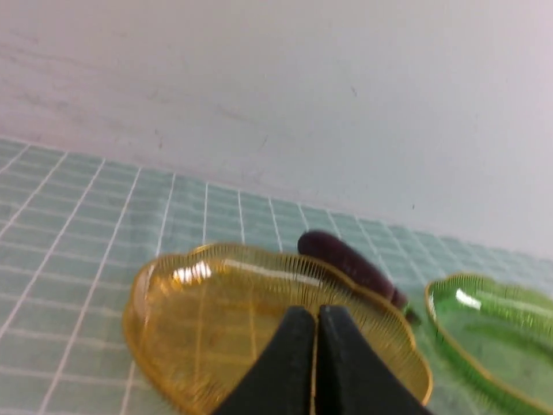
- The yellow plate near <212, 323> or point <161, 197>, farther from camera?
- Point <161, 197>
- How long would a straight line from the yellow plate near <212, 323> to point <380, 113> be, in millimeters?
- 451 mm
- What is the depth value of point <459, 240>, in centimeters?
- 87.5 cm
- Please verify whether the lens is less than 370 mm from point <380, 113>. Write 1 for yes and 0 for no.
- 0
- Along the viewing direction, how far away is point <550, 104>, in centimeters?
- 78.8 cm
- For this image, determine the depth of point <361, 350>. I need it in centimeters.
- 9.2 cm
